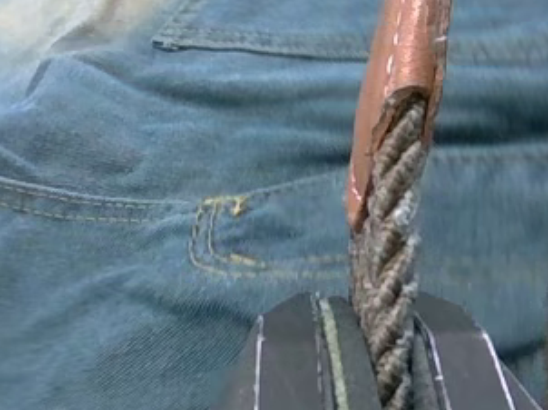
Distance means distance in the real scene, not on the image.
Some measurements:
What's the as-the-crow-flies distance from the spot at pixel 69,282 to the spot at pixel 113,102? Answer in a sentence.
Going straight from the spot at pixel 69,282 to the spot at pixel 113,102 covers 3.2 inches.
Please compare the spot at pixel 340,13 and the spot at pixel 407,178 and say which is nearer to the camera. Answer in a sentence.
Of the spot at pixel 340,13 and the spot at pixel 407,178, the lower depth value goes to the spot at pixel 407,178.
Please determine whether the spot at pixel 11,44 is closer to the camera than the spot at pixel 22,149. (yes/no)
no
